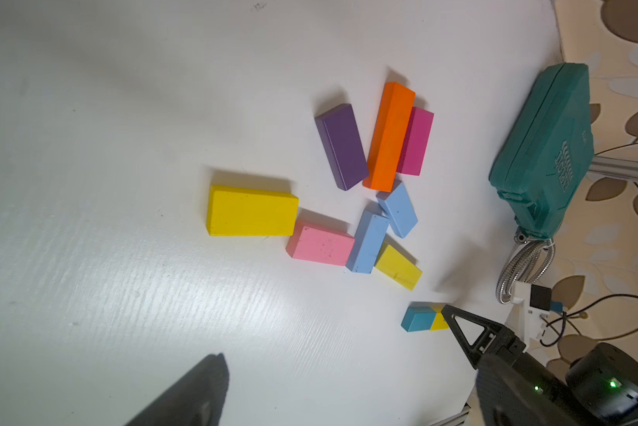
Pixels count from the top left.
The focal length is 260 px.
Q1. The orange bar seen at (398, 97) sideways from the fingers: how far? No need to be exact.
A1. 0.04 metres right

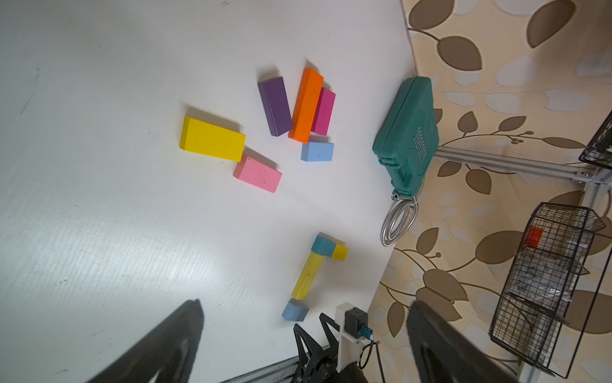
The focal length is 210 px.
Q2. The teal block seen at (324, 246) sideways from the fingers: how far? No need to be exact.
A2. 0.04 metres right

